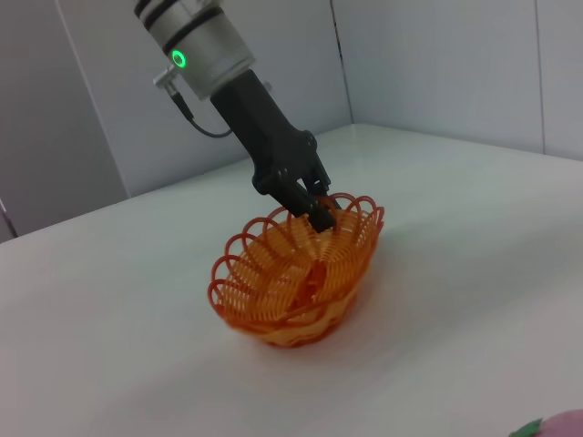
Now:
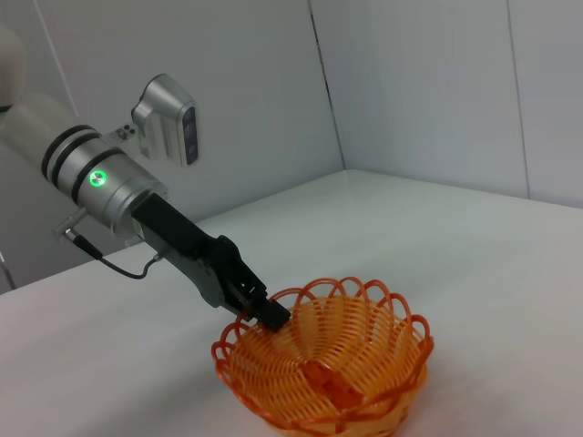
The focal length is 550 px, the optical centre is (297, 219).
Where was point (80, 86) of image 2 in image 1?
[80, 28]
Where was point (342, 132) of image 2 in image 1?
[351, 84]
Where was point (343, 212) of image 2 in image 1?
[350, 166]
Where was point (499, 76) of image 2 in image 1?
[519, 21]
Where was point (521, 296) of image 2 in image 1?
[533, 249]
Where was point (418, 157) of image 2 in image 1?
[429, 110]
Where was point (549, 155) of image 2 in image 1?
[568, 107]
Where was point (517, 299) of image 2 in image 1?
[529, 252]
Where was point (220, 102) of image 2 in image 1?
hidden
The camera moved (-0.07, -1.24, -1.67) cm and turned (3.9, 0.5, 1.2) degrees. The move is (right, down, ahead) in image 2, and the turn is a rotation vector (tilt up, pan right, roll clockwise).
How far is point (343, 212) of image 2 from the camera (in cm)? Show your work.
Same point in image 1: (350, 166)
Lens distortion: small
Without the rotation = (350, 166) rotated by (-3.9, -0.5, -1.2) degrees = (344, 203)
Shift in y = 203 − 212 = -9 px, too small to triangulate
Depth by eye ≈ 72.6 cm
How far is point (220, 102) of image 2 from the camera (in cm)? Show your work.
Same point in image 1: hidden, so can't triangulate
Depth by eye ≈ 84.6 cm
